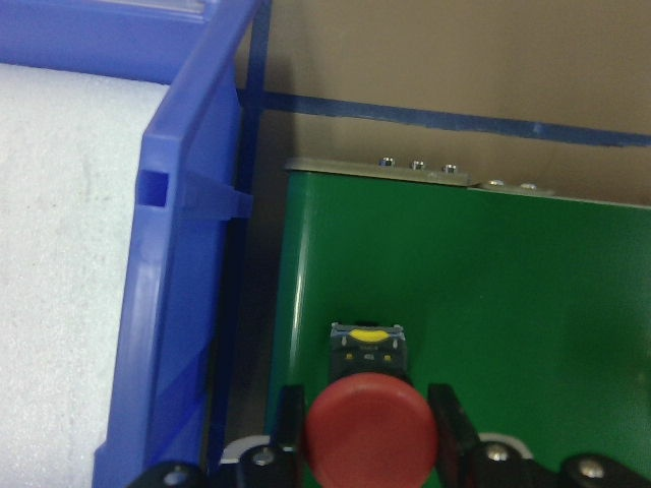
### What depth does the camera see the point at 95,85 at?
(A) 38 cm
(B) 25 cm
B

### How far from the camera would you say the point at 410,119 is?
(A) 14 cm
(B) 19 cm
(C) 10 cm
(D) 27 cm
D

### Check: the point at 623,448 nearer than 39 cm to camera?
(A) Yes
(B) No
A

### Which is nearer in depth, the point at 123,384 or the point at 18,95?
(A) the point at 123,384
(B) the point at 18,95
A

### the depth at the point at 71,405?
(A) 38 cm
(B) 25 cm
B

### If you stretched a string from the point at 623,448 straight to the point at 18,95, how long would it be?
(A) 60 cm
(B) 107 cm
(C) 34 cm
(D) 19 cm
C

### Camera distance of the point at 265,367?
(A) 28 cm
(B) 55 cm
A

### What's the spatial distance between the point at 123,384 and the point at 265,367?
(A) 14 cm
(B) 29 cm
A

